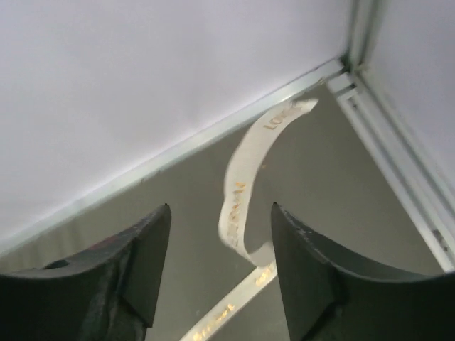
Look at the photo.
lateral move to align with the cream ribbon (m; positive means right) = +0.03
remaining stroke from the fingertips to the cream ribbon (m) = 0.04
